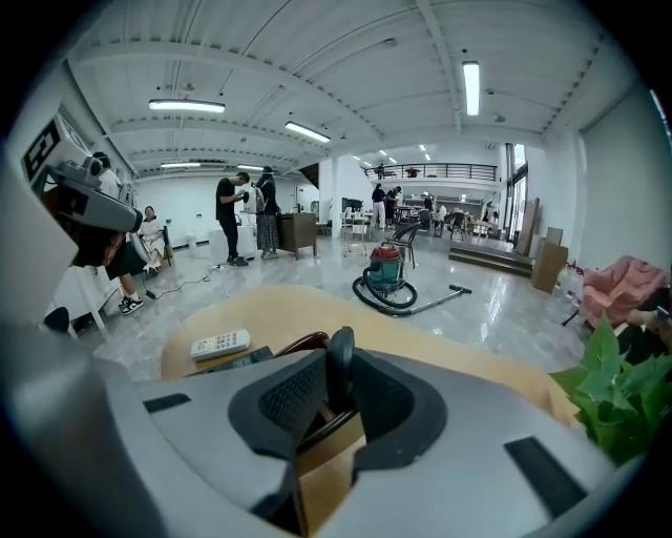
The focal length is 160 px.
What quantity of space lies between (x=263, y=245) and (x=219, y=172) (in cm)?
435.2

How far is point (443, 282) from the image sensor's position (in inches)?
69.04

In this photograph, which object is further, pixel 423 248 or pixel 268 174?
pixel 423 248

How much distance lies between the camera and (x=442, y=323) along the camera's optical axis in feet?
3.419

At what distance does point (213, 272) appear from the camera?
2.008 metres

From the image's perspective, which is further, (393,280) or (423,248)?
(423,248)

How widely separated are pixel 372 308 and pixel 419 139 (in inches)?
158.55

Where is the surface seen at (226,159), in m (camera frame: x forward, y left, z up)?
(3.591, 3.388, 3.362)

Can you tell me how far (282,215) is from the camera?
8.063ft

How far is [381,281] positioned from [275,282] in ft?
3.805

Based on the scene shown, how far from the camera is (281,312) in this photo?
16.65 inches

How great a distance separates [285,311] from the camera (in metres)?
0.429

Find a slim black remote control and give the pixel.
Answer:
[339, 369]

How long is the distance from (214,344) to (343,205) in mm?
5327

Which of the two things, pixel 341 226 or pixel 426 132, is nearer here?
pixel 426 132

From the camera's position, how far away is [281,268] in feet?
7.139

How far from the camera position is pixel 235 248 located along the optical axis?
237.6 centimetres

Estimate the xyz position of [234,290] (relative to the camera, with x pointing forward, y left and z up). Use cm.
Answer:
(150.2, 110.5, -21.1)
